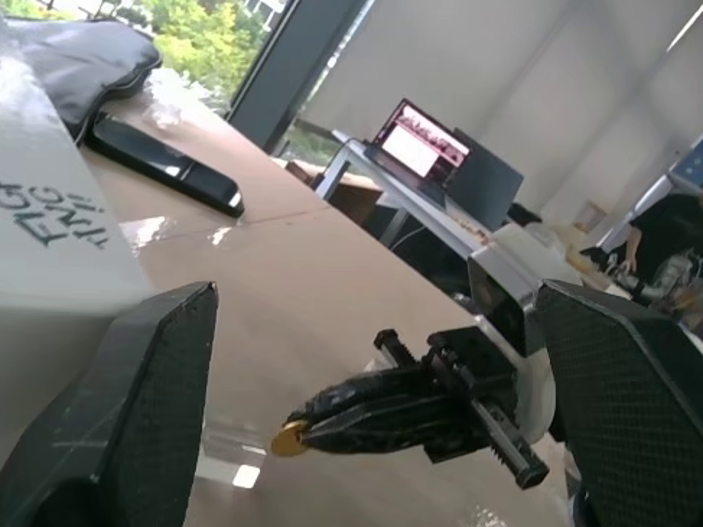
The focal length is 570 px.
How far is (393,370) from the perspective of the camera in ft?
0.93

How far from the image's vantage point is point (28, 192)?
0.10m

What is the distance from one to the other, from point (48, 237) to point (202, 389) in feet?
0.12

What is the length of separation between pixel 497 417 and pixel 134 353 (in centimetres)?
22.0

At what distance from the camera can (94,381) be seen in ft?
0.23

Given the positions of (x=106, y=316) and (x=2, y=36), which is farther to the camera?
(x=2, y=36)

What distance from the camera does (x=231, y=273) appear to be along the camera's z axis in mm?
470

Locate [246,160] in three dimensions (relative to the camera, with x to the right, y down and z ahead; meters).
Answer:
(-0.148, -0.144, 0.801)

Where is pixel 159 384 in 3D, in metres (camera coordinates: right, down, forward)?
(-0.025, 0.016, 0.074)

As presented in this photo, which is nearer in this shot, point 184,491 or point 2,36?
point 184,491

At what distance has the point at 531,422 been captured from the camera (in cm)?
28.1

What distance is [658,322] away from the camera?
77 mm

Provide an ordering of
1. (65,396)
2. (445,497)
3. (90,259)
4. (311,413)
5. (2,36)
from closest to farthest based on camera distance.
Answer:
1. (65,396)
2. (90,259)
3. (2,36)
4. (311,413)
5. (445,497)

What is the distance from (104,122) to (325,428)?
0.41 metres

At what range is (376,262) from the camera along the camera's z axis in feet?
2.47

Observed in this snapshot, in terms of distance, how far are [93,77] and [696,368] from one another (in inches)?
24.59

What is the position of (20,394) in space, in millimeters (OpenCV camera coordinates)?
(-47, 19, 79)

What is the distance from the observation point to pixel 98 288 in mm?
85

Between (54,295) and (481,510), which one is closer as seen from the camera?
(54,295)

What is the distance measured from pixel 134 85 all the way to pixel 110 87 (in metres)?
0.08

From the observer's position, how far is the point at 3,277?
74mm

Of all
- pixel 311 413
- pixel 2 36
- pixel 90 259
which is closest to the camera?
pixel 90 259

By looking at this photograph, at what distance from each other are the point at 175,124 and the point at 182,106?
32mm
